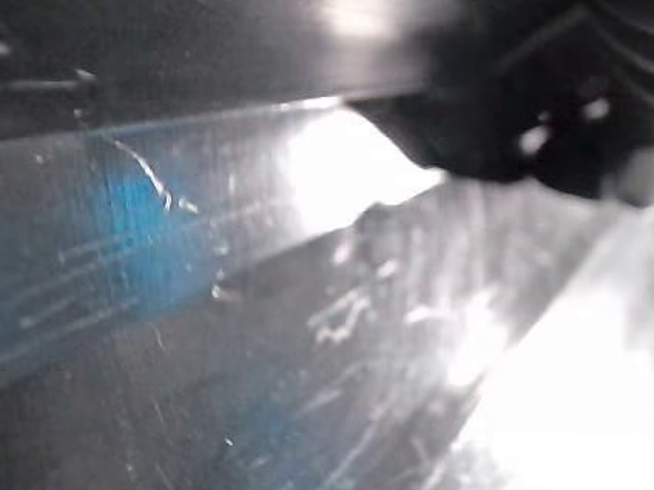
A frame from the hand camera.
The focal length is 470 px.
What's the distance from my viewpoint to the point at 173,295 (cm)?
9.1
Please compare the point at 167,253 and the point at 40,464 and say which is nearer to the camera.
point at 40,464
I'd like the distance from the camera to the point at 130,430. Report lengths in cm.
8.0
